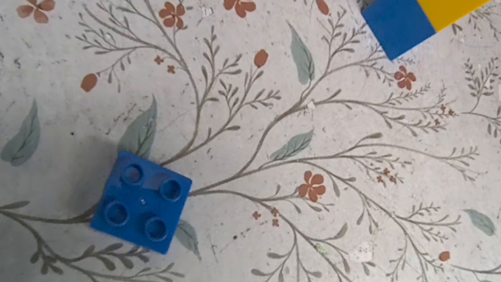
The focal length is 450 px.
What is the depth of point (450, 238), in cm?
26.6
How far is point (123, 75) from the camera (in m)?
0.203
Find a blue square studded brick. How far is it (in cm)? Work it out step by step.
Position in the image: (142, 203)
Edges: (105, 188), (180, 216)
Size in pixels = √((180 − 105)² + (216 − 188)²) = 80 px
True size ≈ 3.1 cm
Depth = focal length × true size / size in pixels = 450 × 3.1 / 80 = 17.4 cm
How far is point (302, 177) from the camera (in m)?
0.232
